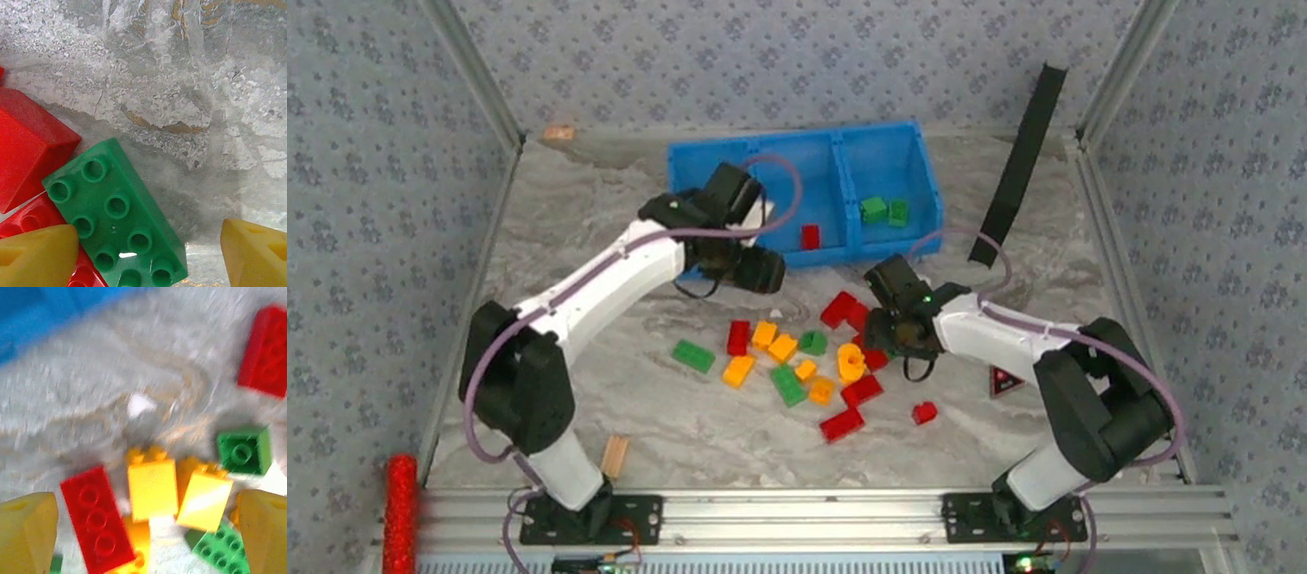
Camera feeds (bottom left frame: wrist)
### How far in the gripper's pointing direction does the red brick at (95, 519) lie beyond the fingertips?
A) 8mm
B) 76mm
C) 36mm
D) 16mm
B

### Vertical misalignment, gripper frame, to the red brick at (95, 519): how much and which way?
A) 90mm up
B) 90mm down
B

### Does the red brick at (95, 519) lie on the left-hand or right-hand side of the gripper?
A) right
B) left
B

